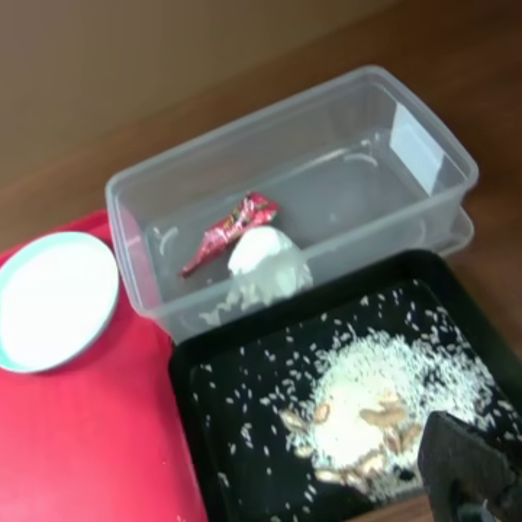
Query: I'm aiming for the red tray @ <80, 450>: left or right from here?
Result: left
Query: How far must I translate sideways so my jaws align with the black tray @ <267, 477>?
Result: 2.4 inches to the right
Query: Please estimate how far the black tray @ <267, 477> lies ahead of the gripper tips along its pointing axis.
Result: ~8.4 inches
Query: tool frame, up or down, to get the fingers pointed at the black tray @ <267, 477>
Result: down
